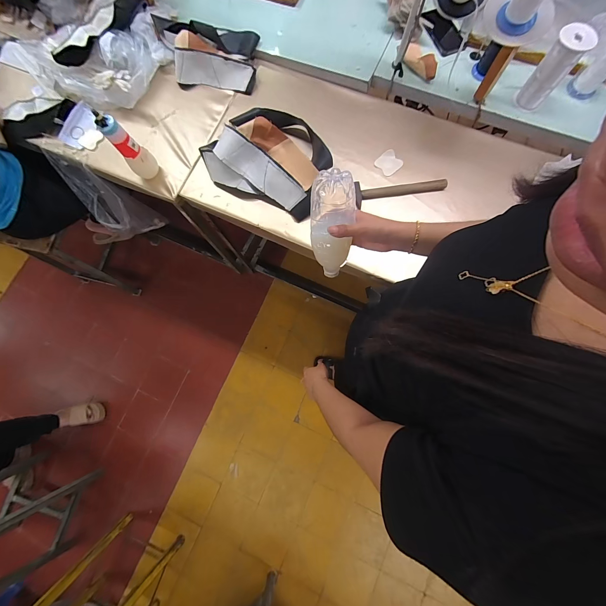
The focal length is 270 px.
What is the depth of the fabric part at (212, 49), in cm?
83.9
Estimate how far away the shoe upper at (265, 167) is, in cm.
74.1
